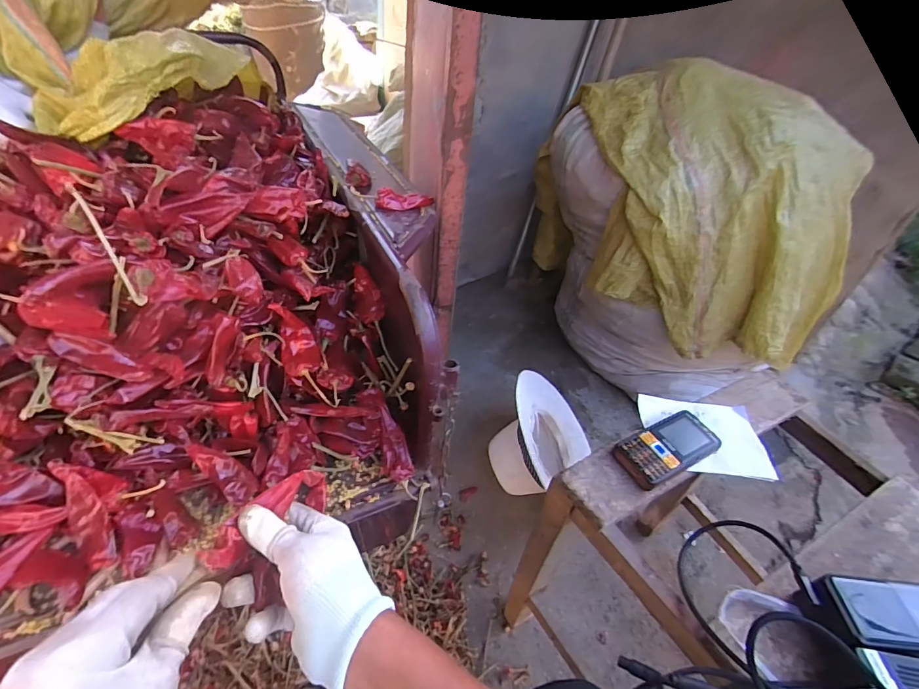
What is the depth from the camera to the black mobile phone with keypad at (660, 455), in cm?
50.8
